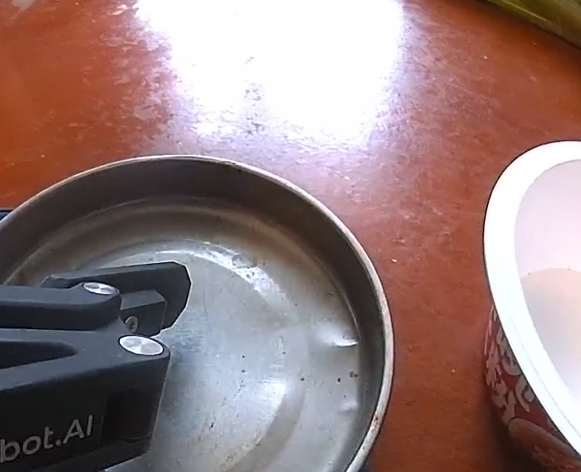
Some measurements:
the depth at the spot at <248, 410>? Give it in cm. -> 12.6 centimeters
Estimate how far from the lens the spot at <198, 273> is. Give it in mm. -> 149 millimeters
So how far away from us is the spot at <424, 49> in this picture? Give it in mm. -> 259 millimeters
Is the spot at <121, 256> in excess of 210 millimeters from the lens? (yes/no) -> No
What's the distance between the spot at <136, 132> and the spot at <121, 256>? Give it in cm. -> 8.5 centimeters
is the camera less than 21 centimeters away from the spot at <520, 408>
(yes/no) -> Yes
